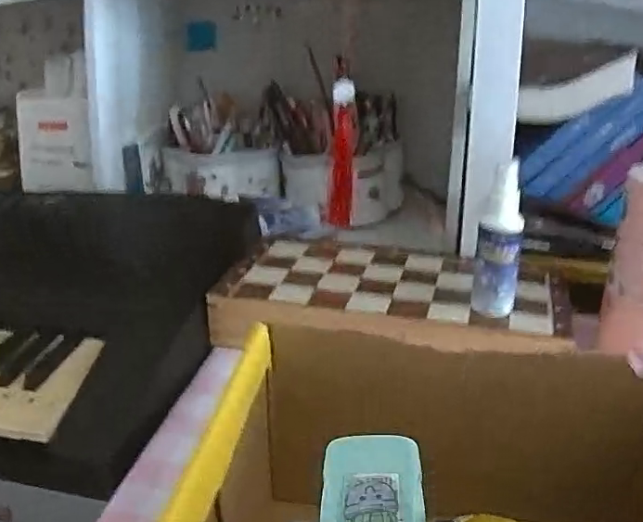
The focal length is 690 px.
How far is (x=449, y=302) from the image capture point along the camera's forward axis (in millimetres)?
527

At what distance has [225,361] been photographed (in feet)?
1.747

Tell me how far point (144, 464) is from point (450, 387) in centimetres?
20.3

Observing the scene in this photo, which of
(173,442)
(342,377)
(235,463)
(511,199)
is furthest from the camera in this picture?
(511,199)

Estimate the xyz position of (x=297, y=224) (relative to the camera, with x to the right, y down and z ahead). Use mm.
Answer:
(-26, -40, 754)

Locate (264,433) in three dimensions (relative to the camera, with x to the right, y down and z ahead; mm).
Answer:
(-29, 87, 343)

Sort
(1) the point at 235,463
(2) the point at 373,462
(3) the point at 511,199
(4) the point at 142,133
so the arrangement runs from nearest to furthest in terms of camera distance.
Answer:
(2) the point at 373,462 < (1) the point at 235,463 < (3) the point at 511,199 < (4) the point at 142,133

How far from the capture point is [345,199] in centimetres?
64.9

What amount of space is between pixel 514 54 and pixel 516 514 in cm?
37.9

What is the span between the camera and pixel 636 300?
19.33 inches

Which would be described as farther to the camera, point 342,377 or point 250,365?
point 342,377

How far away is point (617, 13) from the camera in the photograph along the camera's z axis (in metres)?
0.718

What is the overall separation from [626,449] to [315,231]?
46.8cm

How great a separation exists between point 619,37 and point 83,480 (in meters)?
0.713

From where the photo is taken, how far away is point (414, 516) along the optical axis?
12.4cm

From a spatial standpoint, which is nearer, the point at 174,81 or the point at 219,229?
the point at 219,229

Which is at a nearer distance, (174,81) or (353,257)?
(353,257)

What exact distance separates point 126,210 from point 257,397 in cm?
41.2

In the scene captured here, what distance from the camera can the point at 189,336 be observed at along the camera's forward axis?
0.530 m

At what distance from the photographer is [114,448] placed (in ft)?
1.365

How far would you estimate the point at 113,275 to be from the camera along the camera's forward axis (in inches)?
23.06

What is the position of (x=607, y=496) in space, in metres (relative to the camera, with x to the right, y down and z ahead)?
(0.157, 0.127, 0.342)

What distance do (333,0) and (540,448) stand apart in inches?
26.34
